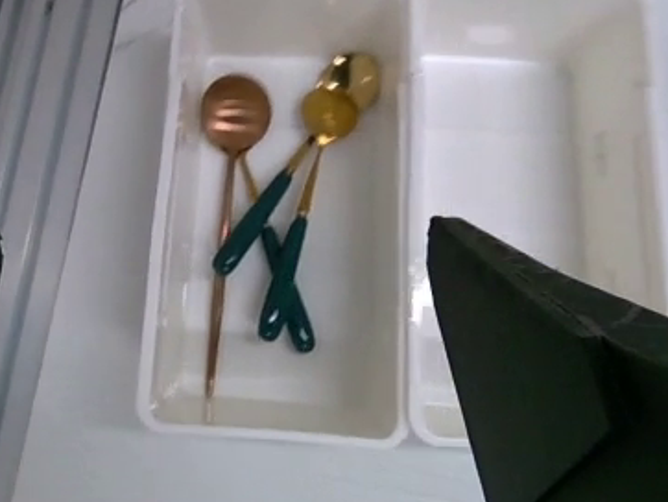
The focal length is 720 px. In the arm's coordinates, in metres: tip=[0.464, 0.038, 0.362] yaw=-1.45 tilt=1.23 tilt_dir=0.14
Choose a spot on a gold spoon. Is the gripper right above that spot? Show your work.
Gold spoon: at (237, 107)
Going straight down, the gripper lands at: (255, 352)
Gap right in the picture: about -0.010 m
Gap up in the picture: about 0.158 m
Picture right, in the arm's axes = (cos(yaw), sin(yaw)) = (cos(-1.45), sin(-1.45)) = (0.121, -0.993)
Picture up, in the arm's axes = (-sin(yaw), cos(yaw)) = (0.993, 0.121)
Move = gap right * picture right + gap up * picture up = -0.010 * (0.121, -0.993) + 0.158 * (0.993, 0.121) = (0.156, 0.029) m
Target = tip + move = (0.464, 0.038) + (0.156, 0.029) = (0.620, 0.067) m
Distance to move = sqrt(0.156^2 + 0.029^2) = 0.159 m
Lined up (within 0.02 m)? 0.159 >= 0.02, so no
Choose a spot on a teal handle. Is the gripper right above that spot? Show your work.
Teal handle: at (253, 222)
Going straight down, the gripper lands at: (255, 352)
Gap right in the picture: about 0.001 m
Gap up in the picture: about 0.081 m
Picture right, in the arm's axes = (cos(yaw), sin(yaw)) = (cos(-1.45), sin(-1.45)) = (0.121, -0.993)
Picture up, in the arm's axes = (-sin(yaw), cos(yaw)) = (0.993, 0.121)
Move = gap right * picture right + gap up * picture up = 0.001 * (0.121, -0.993) + 0.081 * (0.993, 0.121) = (0.081, 0.009) m
Target = tip + move = (0.464, 0.038) + (0.081, 0.009) = (0.545, 0.047) m
Distance to move = sqrt(0.081^2 + 0.009^2) = 0.081 m
Lined up (within 0.02 m)? 0.081 >= 0.02, so no
